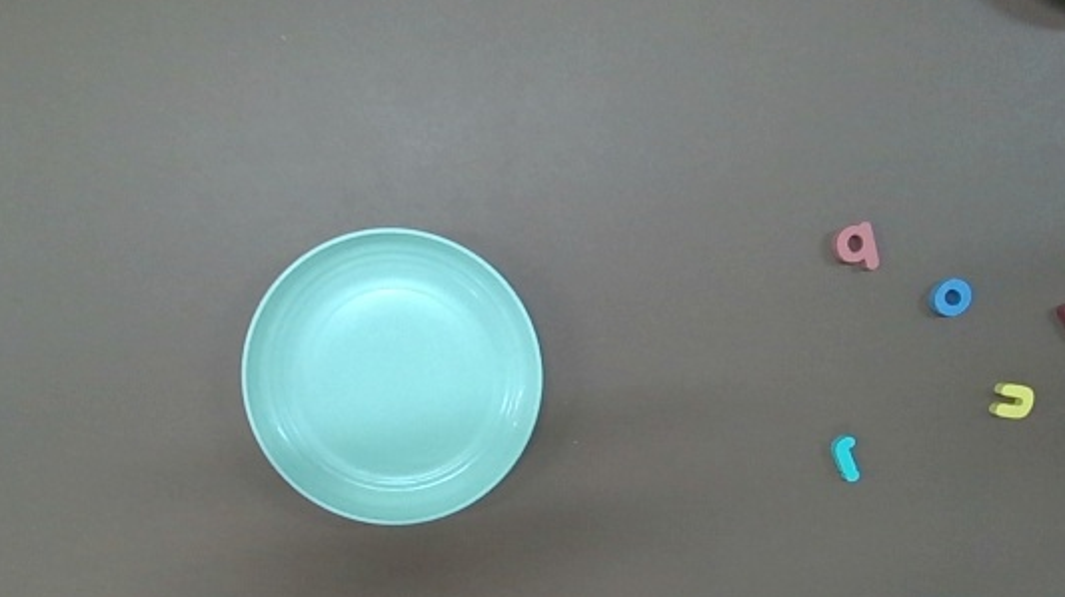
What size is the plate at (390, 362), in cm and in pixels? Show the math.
Physical size ≈ 19.6 cm
Opposite edges: (242, 376), (540, 376)
Size in the image = 540 - 242 = 298 px
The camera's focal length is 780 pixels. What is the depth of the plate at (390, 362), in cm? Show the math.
Distance from the camera = focal length × physical size / size in the image = 780 × 19.6 / 298 = 51.3 cm
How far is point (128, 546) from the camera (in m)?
0.557
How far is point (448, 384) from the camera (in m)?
0.527
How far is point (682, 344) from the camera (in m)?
0.529
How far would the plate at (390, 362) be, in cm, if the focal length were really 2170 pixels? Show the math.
Distance from the camera = focal length × physical size / size in the image = 2170 × 19.6 / 298 = 142.7 cm
